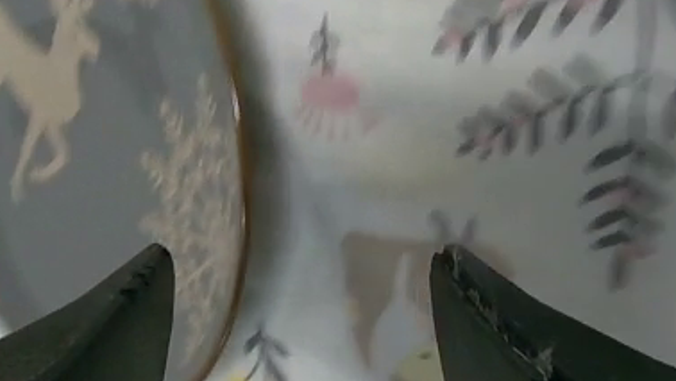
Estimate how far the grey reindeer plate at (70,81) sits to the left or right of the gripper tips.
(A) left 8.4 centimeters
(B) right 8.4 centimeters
A
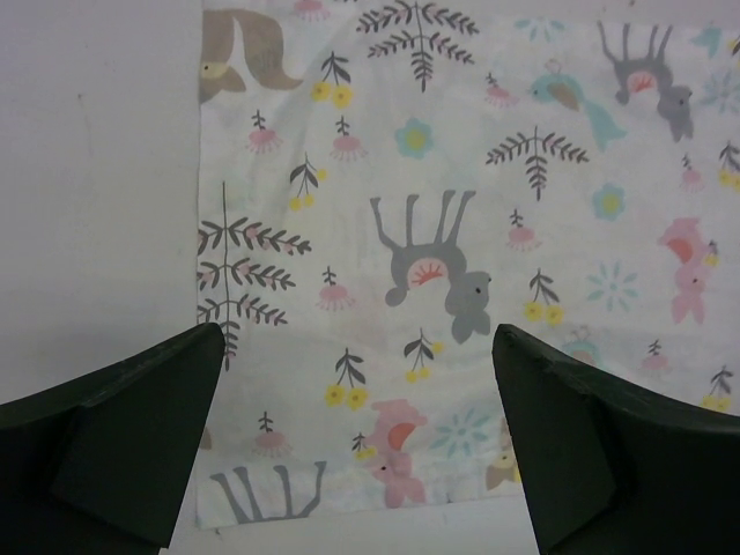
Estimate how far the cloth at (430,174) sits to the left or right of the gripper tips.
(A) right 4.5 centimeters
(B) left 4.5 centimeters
A
